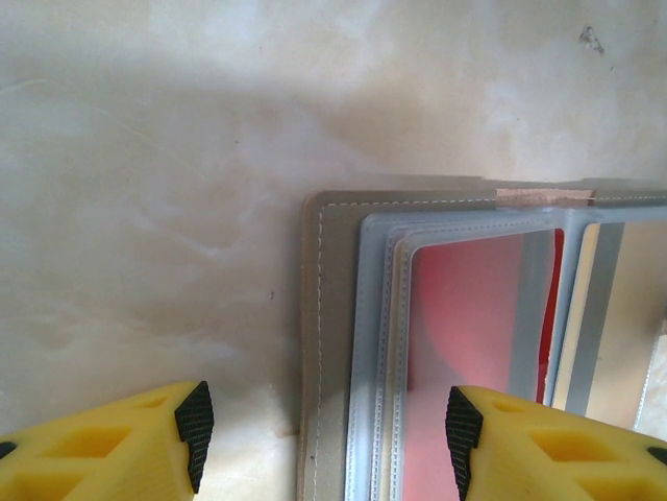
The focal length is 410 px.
Closer to the TCP: the holder located at <336, 334> or the red card located at <469, 314>? -> I'd say the holder.
